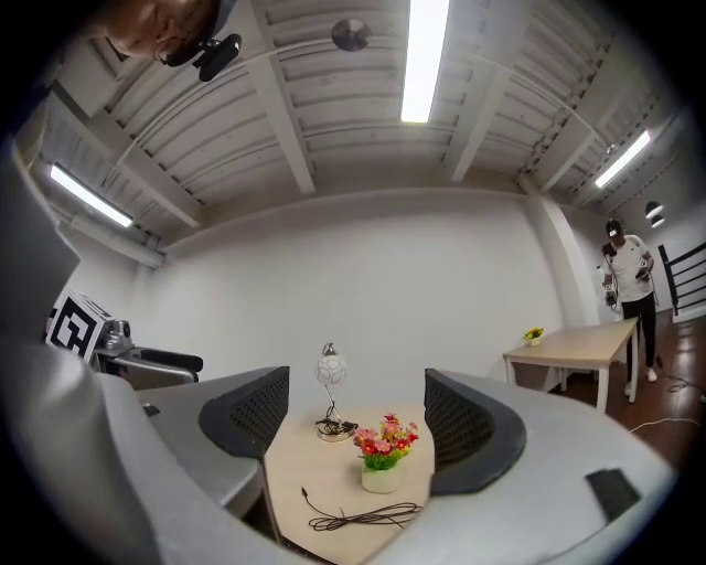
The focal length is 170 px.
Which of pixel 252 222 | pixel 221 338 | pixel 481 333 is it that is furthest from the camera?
pixel 252 222

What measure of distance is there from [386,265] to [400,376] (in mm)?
974

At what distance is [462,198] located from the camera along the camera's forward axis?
1.658 meters

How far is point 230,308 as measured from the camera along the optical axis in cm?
152.3

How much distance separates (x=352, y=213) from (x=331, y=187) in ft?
1.307

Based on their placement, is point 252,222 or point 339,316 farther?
point 252,222

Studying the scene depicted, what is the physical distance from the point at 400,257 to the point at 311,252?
854 millimetres

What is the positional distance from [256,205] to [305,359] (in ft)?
5.771

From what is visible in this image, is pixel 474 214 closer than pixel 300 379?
No

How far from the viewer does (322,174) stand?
1716mm

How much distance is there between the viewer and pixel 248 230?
5.657 ft

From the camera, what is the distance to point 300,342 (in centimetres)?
139.0

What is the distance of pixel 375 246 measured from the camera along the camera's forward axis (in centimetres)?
154.6

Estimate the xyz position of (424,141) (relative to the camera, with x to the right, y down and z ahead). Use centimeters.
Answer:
(74.9, -154.3, 141.2)

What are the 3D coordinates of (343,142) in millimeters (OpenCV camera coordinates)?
(-119, -1439, 1405)

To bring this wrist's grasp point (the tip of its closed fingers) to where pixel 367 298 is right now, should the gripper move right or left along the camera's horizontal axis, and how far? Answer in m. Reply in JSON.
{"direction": "right", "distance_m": 0.116}

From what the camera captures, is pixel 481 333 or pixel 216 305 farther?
pixel 216 305

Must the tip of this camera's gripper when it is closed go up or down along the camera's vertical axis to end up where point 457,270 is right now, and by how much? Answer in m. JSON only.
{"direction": "up", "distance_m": 0.173}

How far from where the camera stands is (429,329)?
1.327 meters

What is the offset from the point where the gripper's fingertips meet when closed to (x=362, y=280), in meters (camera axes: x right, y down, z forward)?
(0.070, -0.077, 1.366)

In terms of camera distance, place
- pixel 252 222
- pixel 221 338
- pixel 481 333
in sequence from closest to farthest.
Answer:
pixel 481 333 → pixel 221 338 → pixel 252 222

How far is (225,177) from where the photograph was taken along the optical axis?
1460 millimetres

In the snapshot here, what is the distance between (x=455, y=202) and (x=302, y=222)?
173.0 cm

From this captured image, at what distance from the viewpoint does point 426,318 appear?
1.353 metres

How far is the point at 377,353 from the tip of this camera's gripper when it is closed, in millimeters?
1334

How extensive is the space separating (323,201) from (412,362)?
179.9cm

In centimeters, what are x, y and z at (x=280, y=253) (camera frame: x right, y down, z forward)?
(-76.2, -31.1, 160.8)
